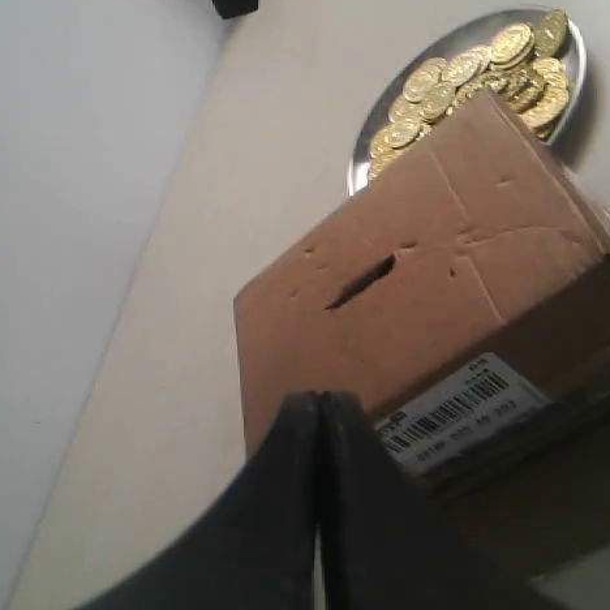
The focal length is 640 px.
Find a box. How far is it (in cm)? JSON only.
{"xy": [462, 296], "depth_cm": 27.1}
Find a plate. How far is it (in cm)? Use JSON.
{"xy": [482, 29], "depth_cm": 51.9}
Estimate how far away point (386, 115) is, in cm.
56.1
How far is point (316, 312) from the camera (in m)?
0.334
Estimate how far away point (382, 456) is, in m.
0.092
